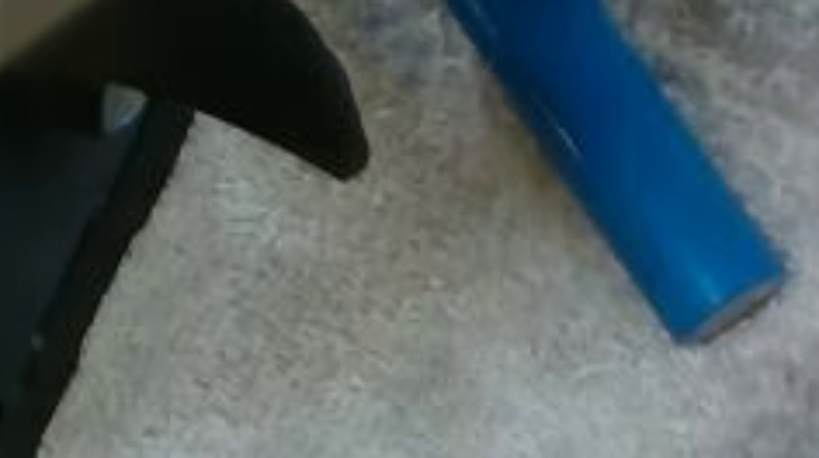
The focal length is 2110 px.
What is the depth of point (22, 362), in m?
0.320
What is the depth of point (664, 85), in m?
0.305
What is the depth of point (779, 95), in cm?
29.8
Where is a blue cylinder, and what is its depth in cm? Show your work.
Position in the image: (529, 8)
Edges: (557, 163), (660, 93)
Span in the image = √((660 - 557)² + (163 - 93)²) = 125 px
Physical span ≈ 1.7 cm
Distance = focal length · physical span / span in the image = 2110 · 1.7 / 125 = 28.7 cm
